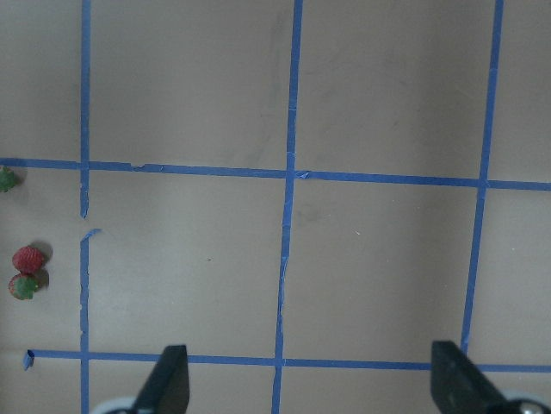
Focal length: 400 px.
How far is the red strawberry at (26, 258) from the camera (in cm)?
44.3
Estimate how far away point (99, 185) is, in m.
0.48
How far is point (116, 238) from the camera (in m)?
0.48
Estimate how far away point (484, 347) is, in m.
0.51
